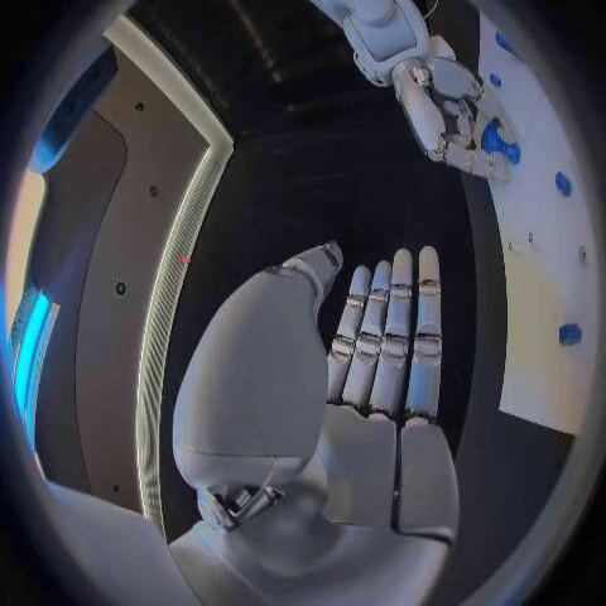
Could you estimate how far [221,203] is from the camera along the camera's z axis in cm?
110.6

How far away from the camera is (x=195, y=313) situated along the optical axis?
3.167ft

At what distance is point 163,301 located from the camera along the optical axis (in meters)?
1.05

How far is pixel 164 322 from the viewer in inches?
41.58

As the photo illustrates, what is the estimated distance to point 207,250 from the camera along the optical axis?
3.421 feet

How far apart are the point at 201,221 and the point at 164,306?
606 mm

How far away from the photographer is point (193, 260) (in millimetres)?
1110

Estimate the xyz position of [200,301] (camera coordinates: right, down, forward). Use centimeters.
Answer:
(-65.2, -1.7, 96.4)

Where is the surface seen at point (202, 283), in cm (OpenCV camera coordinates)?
(-65.1, -10.8, 98.8)

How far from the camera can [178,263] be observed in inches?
43.67

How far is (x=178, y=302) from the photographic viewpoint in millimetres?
1102

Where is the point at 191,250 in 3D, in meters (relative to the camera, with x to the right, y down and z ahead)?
(-0.887, -0.338, 1.157)

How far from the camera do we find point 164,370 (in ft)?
3.43
